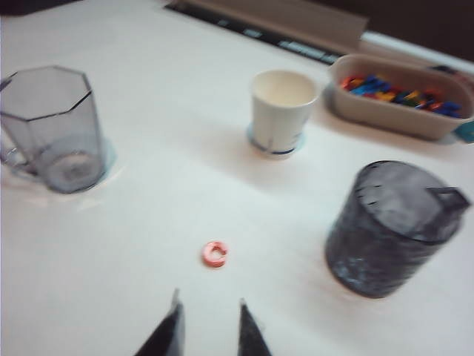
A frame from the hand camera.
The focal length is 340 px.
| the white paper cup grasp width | 2.4 in |
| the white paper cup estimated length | 3.9 in |
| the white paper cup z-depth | 15.5 in |
